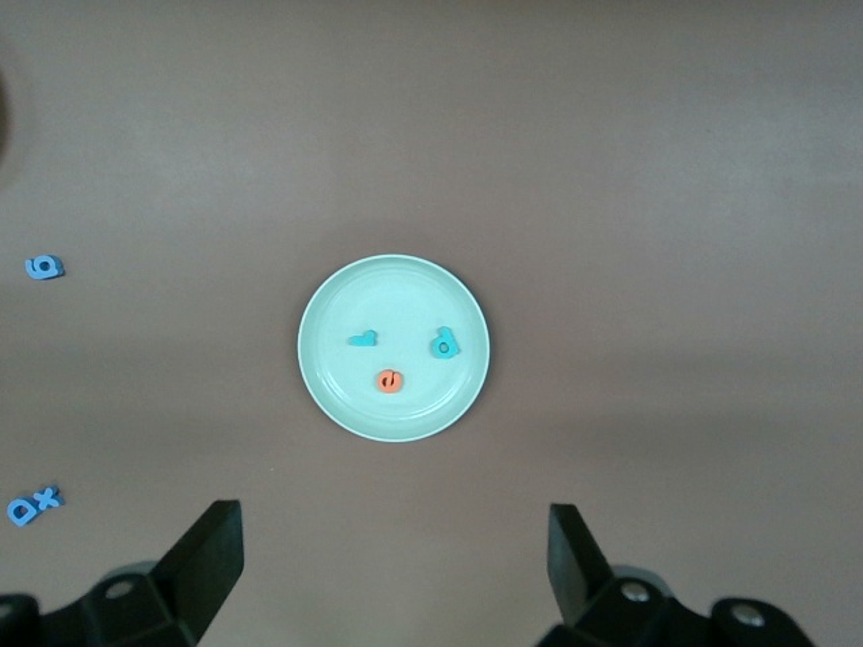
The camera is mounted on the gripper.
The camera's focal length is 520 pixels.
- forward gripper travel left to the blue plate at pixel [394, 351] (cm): 40
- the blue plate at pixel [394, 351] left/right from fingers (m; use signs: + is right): -0.03
